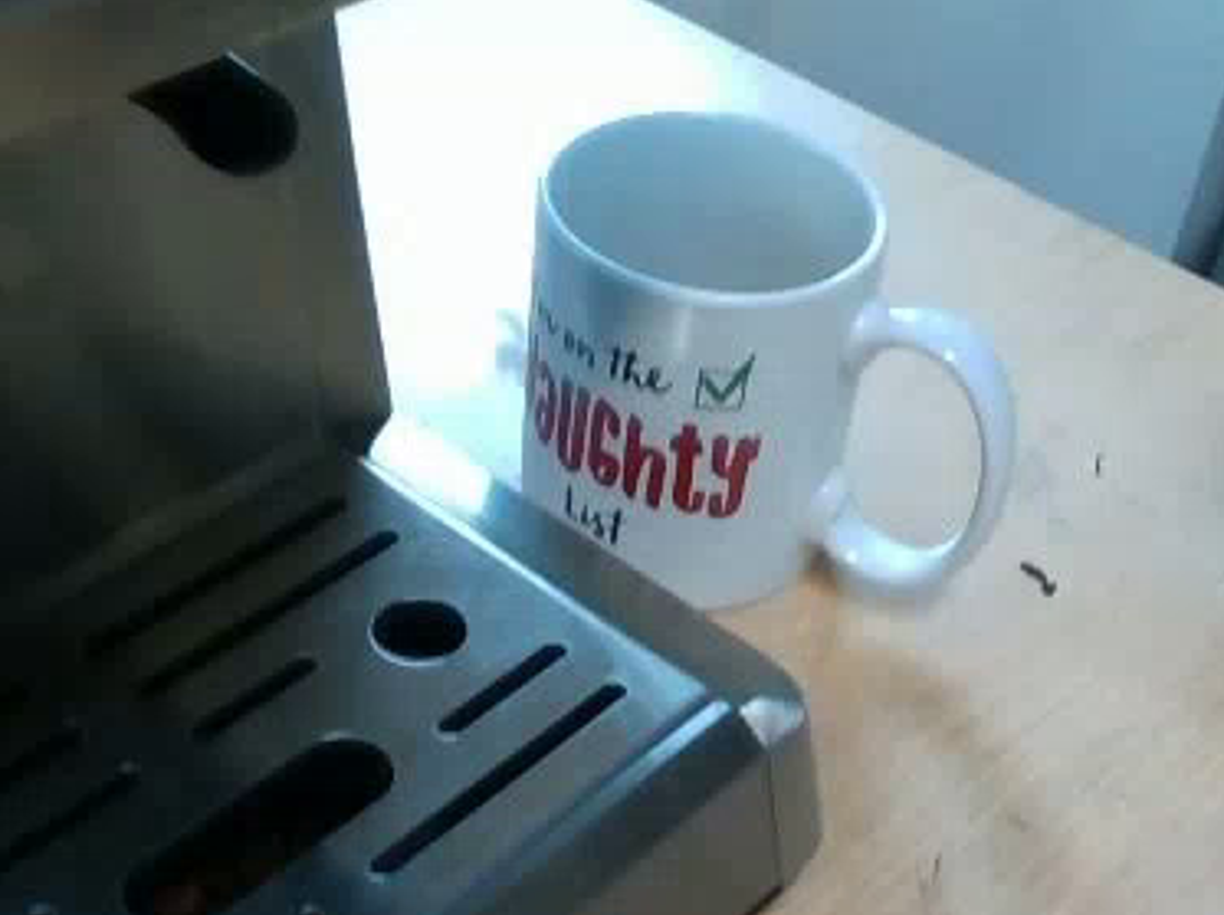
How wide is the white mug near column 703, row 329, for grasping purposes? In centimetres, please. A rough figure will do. 11 cm
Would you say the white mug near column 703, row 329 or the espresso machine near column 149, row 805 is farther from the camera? The white mug
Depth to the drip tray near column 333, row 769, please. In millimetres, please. 368 mm
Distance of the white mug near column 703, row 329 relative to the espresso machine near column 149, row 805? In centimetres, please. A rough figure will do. 16 cm
